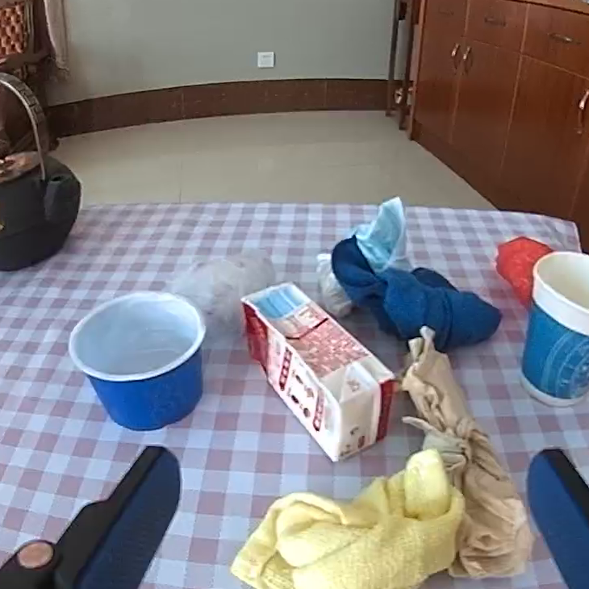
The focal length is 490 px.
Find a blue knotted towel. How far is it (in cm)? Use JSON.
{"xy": [415, 296], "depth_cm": 31.6}
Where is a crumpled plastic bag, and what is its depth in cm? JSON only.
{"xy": [227, 278], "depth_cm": 33.3}
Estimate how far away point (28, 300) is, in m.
0.379
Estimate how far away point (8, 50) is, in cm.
168.3
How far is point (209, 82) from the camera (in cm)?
231.0
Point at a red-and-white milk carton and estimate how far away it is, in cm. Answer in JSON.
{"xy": [317, 371], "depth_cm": 26.0}
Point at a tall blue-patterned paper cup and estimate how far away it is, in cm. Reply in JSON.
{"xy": [580, 327], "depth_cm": 26.3}
